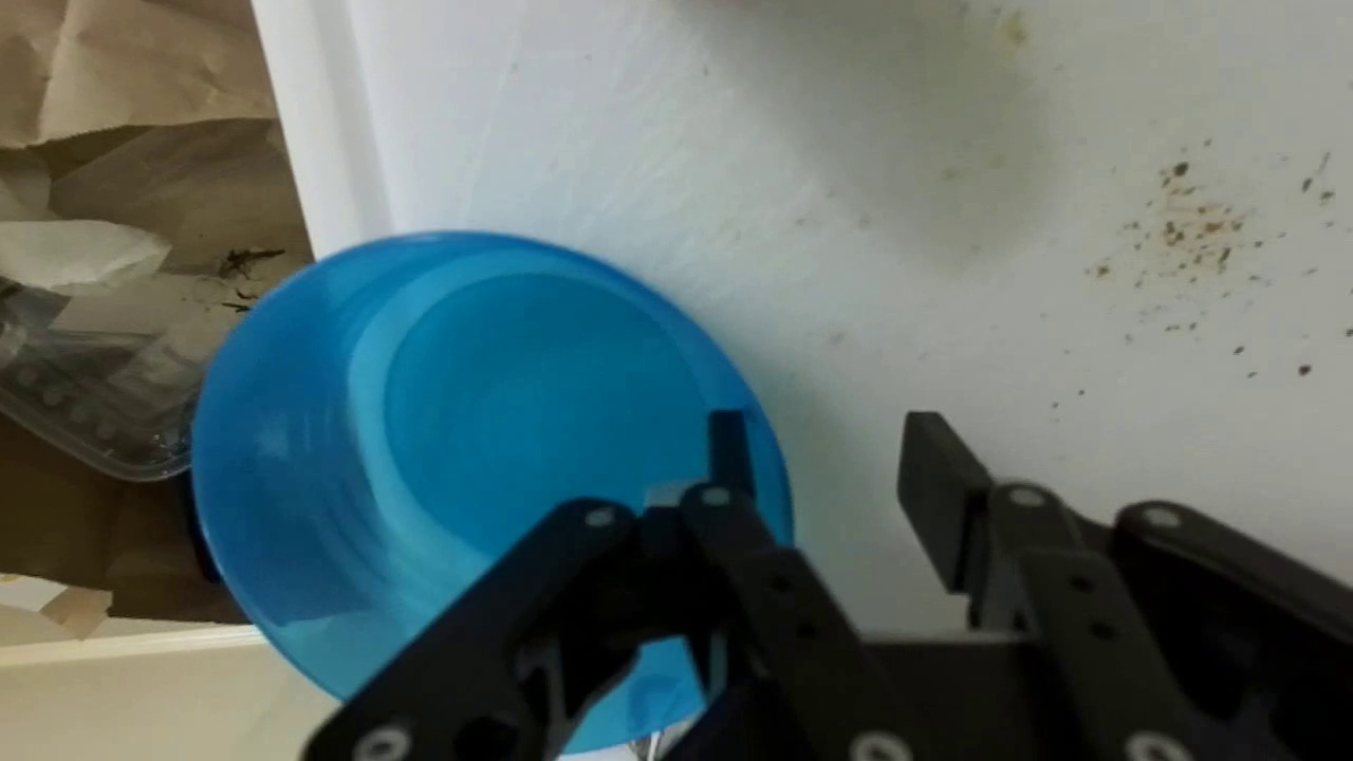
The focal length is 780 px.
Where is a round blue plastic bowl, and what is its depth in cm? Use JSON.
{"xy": [462, 382], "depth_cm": 19.7}
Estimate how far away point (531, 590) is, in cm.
10.1
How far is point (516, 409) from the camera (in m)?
0.20
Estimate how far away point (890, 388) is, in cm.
19.1
